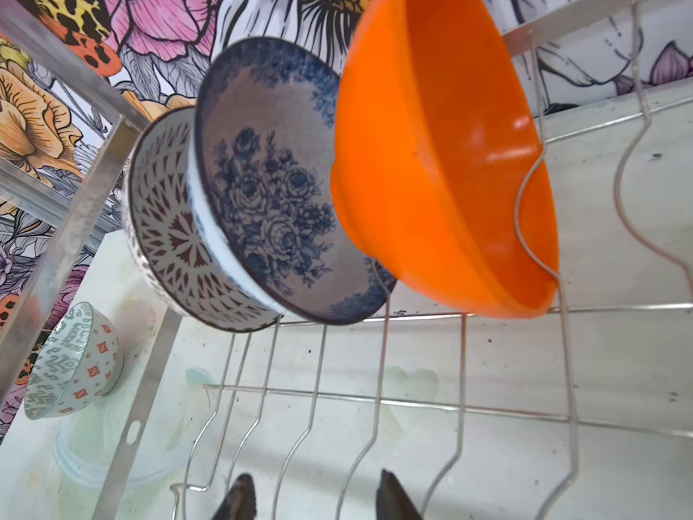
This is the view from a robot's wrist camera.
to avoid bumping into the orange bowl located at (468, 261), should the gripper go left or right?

Left.

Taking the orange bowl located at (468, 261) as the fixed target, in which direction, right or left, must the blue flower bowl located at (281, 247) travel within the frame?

Right.

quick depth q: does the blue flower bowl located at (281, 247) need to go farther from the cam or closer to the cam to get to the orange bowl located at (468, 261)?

Closer.

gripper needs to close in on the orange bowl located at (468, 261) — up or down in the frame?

Up.

